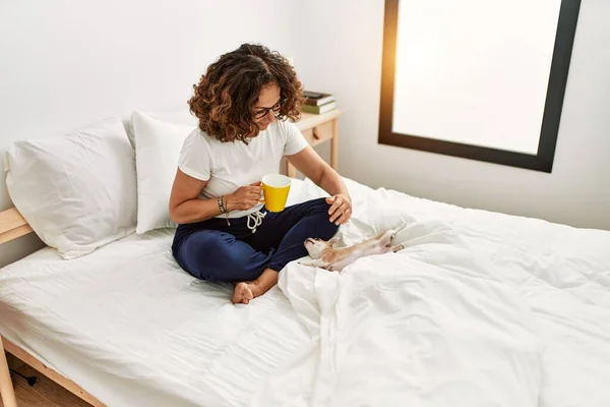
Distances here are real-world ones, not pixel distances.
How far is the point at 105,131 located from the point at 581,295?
5.29 feet

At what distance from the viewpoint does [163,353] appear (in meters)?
1.33

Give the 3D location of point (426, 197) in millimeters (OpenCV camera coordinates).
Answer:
(648, -30, 2877)

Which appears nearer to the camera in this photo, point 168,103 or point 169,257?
point 169,257

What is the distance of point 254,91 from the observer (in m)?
1.59

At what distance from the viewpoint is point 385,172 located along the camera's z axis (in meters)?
2.97

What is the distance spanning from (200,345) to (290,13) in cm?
205

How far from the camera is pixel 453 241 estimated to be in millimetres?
1629

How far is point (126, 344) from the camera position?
137 centimetres

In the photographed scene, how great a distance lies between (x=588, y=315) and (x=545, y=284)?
0.53 ft

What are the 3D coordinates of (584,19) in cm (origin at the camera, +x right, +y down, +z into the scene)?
(115, -76, 223)

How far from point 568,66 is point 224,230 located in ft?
5.38

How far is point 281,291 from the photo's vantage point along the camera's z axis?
1.59 meters

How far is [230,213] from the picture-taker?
1793 millimetres

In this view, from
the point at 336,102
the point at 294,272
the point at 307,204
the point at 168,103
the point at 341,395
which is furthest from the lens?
the point at 336,102

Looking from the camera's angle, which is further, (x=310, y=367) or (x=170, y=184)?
(x=170, y=184)

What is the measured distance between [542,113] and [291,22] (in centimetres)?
136

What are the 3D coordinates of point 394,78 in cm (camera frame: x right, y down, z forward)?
(47, -65, 280)

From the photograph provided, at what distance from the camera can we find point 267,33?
8.97 feet

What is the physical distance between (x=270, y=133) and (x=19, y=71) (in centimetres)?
83

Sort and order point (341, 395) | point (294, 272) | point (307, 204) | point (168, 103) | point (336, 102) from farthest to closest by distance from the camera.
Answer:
point (336, 102), point (168, 103), point (307, 204), point (294, 272), point (341, 395)

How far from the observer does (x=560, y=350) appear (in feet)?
4.14

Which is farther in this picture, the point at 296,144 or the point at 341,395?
the point at 296,144
